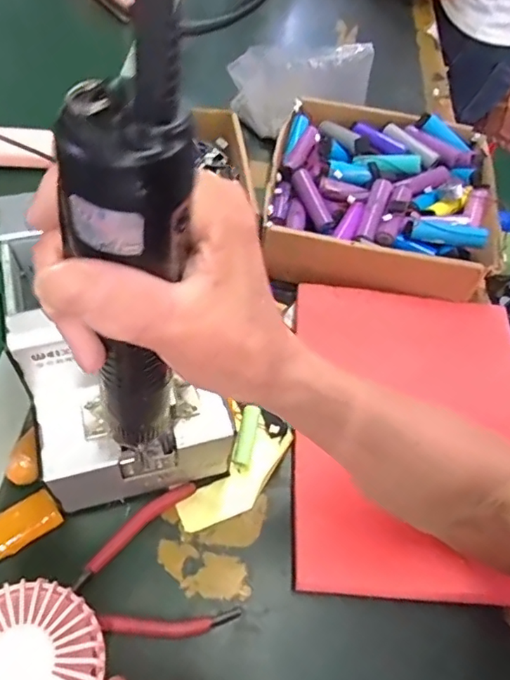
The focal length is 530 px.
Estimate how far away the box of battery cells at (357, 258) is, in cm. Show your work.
Opposite edges: (262, 199), (497, 199)
Physical size ≈ 24.2 cm
Size in the image = 497 - 262 = 235 px
Distance from the camera = focal length · physical size / size in the image = 530 · 24.2 / 235 = 54.6 cm
